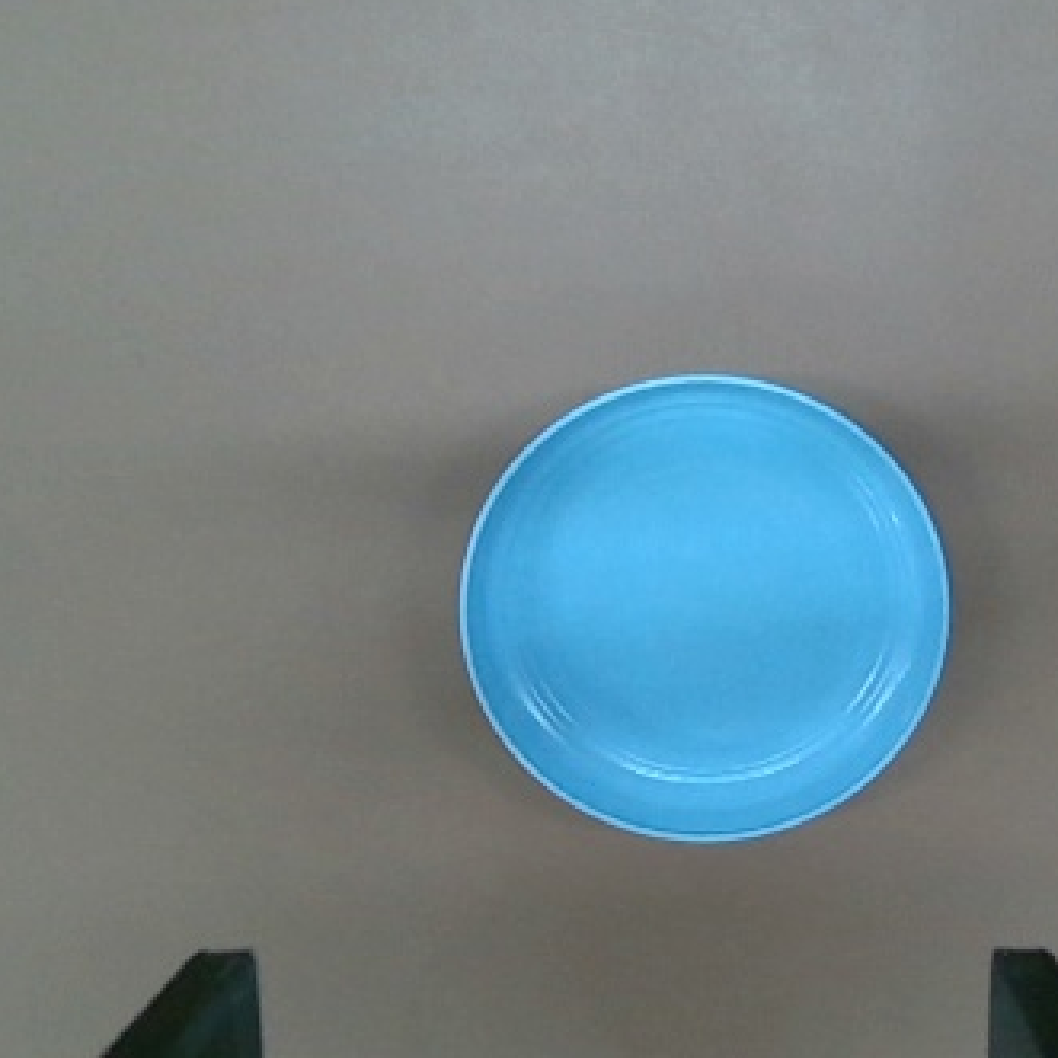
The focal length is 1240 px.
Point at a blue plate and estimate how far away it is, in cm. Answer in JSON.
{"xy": [707, 599], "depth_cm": 51.8}
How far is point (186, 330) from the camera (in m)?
0.499
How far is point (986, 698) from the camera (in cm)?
53.5
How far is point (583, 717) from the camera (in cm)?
52.7
